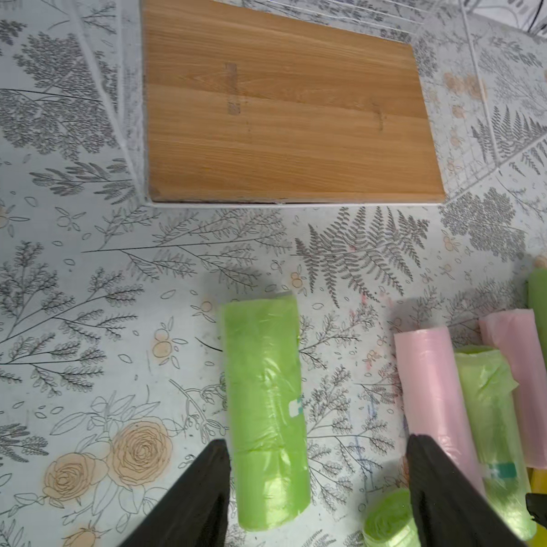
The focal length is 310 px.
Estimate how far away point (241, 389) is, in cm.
20.5
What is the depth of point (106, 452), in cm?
20.7
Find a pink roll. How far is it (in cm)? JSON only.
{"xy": [509, 333], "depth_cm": 29.8}
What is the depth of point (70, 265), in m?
0.222
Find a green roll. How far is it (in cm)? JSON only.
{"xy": [260, 323], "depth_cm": 21.0}
